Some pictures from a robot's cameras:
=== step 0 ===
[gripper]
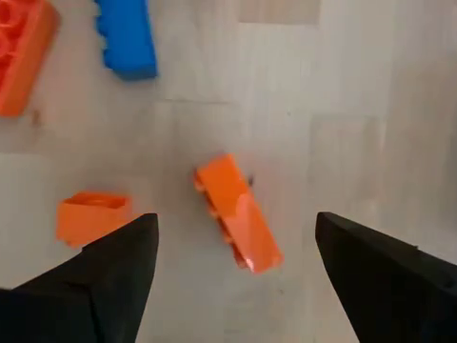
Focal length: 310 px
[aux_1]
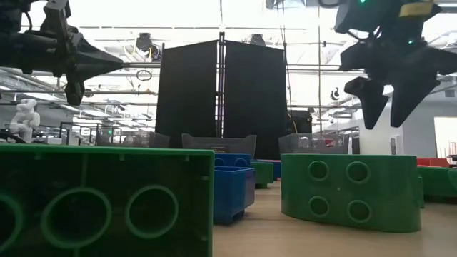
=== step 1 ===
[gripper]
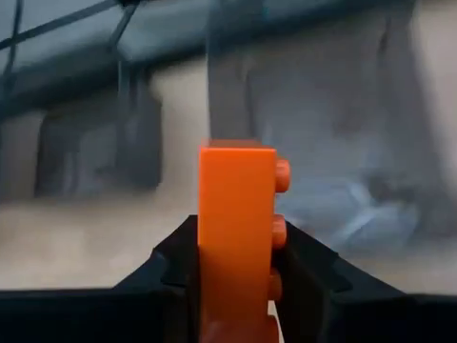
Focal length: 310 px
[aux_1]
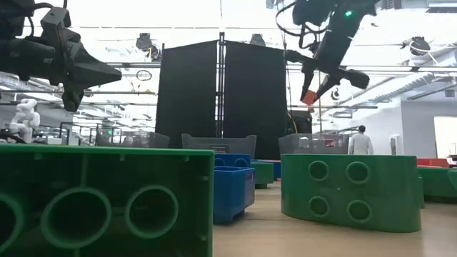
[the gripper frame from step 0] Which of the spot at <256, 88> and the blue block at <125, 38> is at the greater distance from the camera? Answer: The spot at <256, 88>
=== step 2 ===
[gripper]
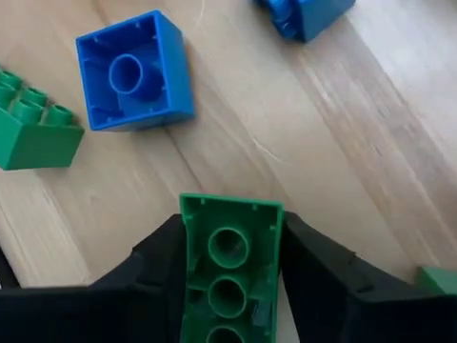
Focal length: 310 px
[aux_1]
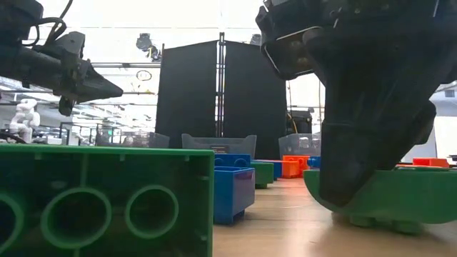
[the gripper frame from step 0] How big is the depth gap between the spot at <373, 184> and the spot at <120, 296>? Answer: Roughly 0.125 metres
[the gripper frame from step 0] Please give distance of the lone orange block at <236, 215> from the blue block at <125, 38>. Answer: Roughly 0.100 metres
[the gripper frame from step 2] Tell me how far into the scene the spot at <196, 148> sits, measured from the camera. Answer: Roughly 0.105 metres
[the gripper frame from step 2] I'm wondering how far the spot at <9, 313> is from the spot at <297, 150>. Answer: Roughly 0.083 metres
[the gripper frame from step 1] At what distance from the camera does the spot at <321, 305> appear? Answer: Roughly 0.062 metres
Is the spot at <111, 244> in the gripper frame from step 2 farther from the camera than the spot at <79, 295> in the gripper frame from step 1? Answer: Yep
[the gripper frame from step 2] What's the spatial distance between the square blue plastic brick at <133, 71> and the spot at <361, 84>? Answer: Roughly 0.071 metres
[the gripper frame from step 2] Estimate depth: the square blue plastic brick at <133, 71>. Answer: Roughly 0.099 metres
